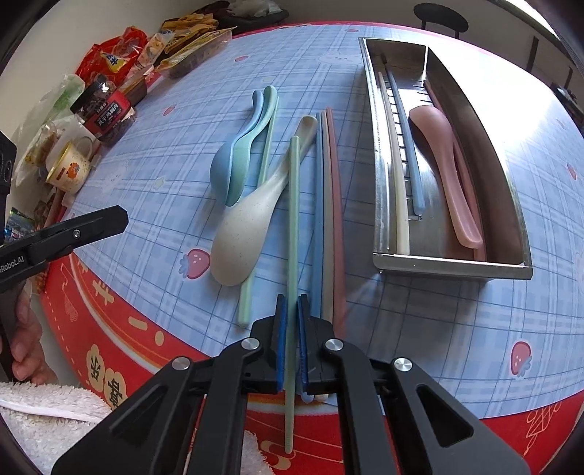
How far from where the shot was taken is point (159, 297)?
0.16 metres

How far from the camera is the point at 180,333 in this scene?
14.2cm

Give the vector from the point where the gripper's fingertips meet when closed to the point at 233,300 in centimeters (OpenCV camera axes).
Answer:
(-3.9, 0.2, 1.3)

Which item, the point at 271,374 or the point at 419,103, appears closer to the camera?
the point at 271,374

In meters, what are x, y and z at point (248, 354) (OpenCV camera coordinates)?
(-0.016, 0.041, 0.074)

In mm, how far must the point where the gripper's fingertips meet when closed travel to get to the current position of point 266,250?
41

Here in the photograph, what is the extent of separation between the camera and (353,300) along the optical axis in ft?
0.41

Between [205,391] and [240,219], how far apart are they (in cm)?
10.1

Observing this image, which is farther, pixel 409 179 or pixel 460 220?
pixel 409 179

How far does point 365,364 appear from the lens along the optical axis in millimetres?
67

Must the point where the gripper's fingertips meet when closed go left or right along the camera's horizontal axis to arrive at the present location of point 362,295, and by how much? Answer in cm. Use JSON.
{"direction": "right", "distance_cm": 4.1}

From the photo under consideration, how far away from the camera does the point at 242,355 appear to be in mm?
73

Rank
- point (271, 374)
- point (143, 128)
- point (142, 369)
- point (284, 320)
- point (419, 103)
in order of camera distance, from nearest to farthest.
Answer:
point (271, 374) < point (284, 320) < point (142, 369) < point (419, 103) < point (143, 128)

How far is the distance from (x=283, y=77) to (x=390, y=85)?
13.3 centimetres

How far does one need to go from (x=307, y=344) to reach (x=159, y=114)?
1.325ft

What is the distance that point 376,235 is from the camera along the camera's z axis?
94mm

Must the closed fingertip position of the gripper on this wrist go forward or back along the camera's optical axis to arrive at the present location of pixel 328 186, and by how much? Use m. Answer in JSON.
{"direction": "forward", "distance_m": 0.023}

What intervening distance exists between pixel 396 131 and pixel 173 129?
26.9cm

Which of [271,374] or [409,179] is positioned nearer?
[271,374]

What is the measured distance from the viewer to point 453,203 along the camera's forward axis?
4.76 inches

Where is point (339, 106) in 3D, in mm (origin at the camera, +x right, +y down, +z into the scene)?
(48, -134, 187)

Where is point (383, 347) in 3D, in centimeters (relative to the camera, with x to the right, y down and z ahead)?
(5.3, 6.0, 11.0)

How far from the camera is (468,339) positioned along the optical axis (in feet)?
0.32

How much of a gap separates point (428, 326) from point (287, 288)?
0.295 ft

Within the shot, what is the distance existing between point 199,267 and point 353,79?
0.26 metres

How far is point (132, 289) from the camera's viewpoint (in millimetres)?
168

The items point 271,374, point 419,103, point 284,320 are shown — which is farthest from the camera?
point 419,103
